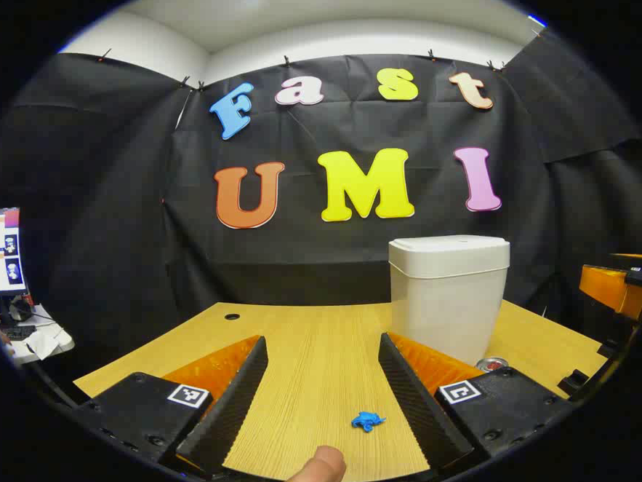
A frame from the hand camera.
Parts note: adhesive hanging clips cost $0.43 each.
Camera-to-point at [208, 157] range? 84.3 cm
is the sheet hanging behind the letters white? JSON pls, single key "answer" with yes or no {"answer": "no"}
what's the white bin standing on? The white bin is standing on the wooden table.
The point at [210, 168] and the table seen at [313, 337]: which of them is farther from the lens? the point at [210, 168]
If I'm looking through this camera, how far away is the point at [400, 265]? 35.9 cm
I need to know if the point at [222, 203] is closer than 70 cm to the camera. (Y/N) N
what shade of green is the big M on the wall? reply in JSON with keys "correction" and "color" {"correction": "the M is not green", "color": "yellow"}
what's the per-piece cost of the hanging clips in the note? The hanging clips cost $0.43 each.
